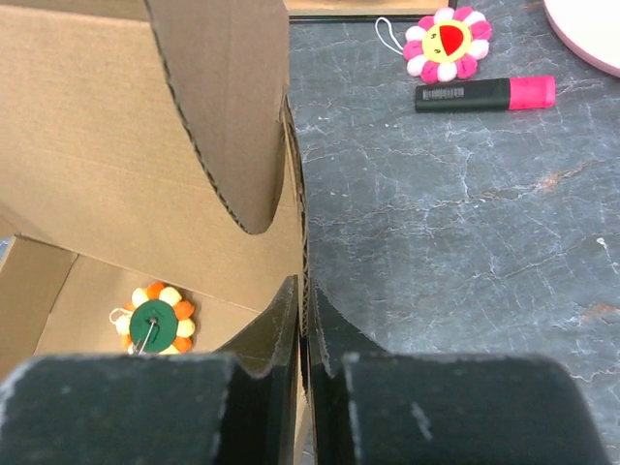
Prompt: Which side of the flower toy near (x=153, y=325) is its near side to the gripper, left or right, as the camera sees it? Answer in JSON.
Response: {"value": "right"}

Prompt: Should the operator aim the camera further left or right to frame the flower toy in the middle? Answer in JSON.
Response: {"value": "left"}

